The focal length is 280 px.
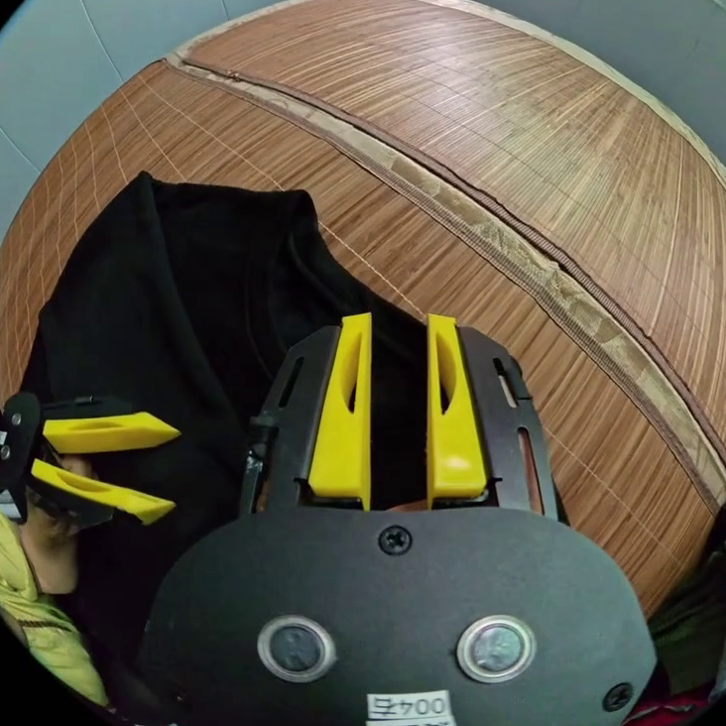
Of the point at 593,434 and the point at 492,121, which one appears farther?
the point at 492,121

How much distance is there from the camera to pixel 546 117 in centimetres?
23.6

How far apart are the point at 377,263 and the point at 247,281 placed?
113 mm

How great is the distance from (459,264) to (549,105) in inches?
14.35

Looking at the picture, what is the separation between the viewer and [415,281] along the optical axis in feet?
0.711

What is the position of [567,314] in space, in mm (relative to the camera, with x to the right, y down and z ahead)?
(179, -39, 199)

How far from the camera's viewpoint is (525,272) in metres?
0.207

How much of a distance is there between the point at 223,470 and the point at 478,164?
0.376 meters

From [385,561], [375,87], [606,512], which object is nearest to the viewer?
[385,561]

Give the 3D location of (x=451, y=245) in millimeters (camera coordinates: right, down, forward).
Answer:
(76, -102, 219)

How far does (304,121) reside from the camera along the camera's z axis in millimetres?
262

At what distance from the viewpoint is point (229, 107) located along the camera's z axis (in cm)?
28.8

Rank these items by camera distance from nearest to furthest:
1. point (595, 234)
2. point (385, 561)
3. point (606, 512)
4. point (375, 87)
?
point (385, 561), point (606, 512), point (595, 234), point (375, 87)

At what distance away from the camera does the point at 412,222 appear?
8.85 inches

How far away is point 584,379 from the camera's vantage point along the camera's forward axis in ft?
0.621

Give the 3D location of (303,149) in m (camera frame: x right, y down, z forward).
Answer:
(-0.074, -0.236, 0.252)

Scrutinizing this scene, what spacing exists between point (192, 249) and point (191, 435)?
0.172 meters

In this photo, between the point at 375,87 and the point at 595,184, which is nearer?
the point at 595,184

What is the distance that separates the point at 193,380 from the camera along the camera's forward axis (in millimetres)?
211

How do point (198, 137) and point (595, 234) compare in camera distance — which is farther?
point (198, 137)

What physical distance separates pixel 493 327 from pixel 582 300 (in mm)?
100

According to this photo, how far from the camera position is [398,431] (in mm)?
198

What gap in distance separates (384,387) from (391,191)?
18.3cm
